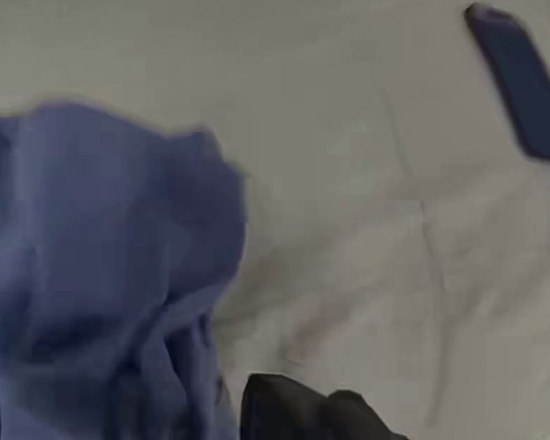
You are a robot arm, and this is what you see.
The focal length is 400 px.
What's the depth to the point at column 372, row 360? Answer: 20.2 cm
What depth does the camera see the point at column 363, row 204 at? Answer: 23.1 cm
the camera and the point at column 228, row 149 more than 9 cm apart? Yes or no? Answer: yes
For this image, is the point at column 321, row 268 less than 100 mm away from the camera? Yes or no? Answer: no
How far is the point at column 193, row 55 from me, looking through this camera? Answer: 24.8 cm
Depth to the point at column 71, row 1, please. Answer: 25.3 cm
